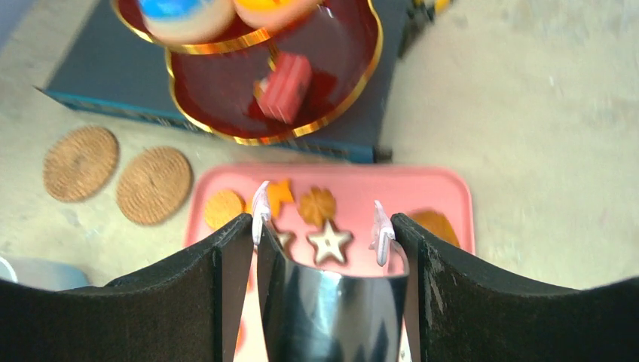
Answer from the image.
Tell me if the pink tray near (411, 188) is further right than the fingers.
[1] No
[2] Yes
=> 2
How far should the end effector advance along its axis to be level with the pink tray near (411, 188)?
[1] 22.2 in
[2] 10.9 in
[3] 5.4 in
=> 3
